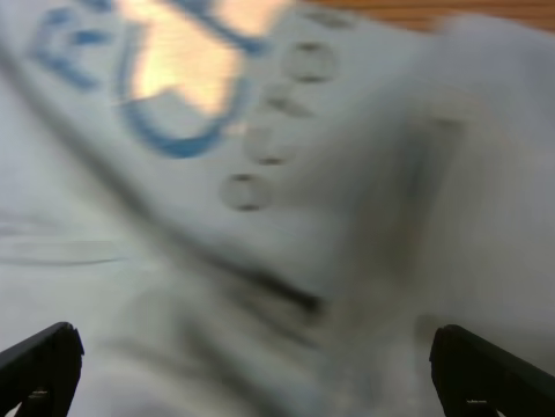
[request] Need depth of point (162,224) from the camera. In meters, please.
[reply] 0.160m
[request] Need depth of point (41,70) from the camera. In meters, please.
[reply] 0.159m
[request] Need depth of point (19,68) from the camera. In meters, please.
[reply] 0.159m
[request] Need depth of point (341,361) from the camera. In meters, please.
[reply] 0.147m
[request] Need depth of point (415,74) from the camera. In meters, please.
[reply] 0.137m
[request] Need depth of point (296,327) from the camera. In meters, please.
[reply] 0.150m
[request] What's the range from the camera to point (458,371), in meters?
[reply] 0.086m
